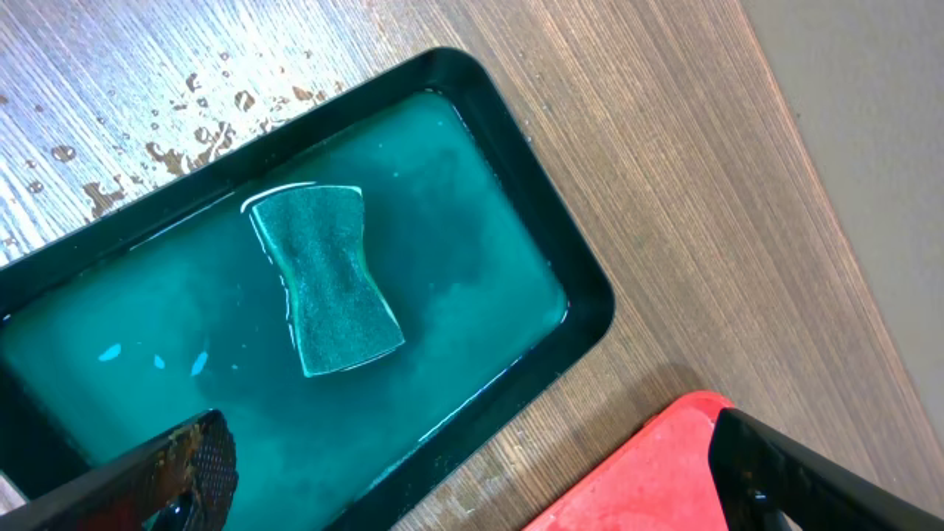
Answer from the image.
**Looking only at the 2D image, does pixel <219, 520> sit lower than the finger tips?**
Yes.

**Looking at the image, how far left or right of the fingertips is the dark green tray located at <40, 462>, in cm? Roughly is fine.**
Probably 18 cm to the left.

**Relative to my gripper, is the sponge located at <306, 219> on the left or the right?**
The answer is left.

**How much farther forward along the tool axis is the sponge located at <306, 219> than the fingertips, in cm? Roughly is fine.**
Estimated 15 cm.

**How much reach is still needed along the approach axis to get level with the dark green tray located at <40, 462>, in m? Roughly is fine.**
Still 0.07 m.

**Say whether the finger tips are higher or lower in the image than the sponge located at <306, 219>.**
The finger tips are lower in the image.

